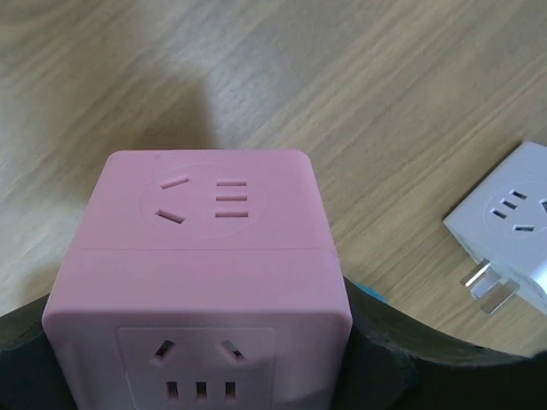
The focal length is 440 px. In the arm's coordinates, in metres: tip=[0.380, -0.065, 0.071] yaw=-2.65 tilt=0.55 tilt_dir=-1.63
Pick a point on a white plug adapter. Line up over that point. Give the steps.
White plug adapter: pixel (529, 227)
Spot straight below the gripper: (211, 267)
Error right in the picture ~ 0.150 m
Error up in the picture ~ -0.011 m, after correcting for the viewing angle (in raw pixels, the point is above the landing spot)
Picture right, in the arm's axes = (cos(yaw), sin(yaw)) = (cos(-2.65), sin(-2.65)) = (-0.882, -0.472)
Picture up, in the arm's axes = (-sin(yaw), cos(yaw)) = (0.472, -0.882)
Move = error right * picture right + error up * picture up = 0.150 * (-0.882, -0.472) + (-0.011) * (0.472, -0.882) = (-0.137, -0.061) m
New position = tip + move = (0.380, -0.065) + (-0.137, -0.061) = (0.243, -0.126) m
Length of the move = sqrt((-0.137)**2 + (-0.061)**2) = 0.150 m
Lined up before moving (within 0.02 m)? 0.150 >= 0.02, so no
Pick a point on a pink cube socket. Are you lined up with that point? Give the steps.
Pink cube socket: pixel (203, 274)
Spot straight below the gripper: (211, 267)
Error right in the picture ~ -0.016 m
Error up in the picture ~ 0.031 m
Picture right, in the arm's axes = (cos(yaw), sin(yaw)) = (cos(-2.65), sin(-2.65)) = (-0.882, -0.472)
Picture up, in the arm's axes = (-sin(yaw), cos(yaw)) = (0.472, -0.882)
Move = error right * picture right + error up * picture up = -0.016 * (-0.882, -0.472) + 0.031 * (0.472, -0.882) = (0.029, -0.020) m
New position = tip + move = (0.380, -0.065) + (0.029, -0.020) = (0.409, -0.085) m
Length of the move = sqrt(0.029**2 + (-0.020)**2) = 0.035 m
Lined up (within 0.02 m)? 0.035 >= 0.02, so no
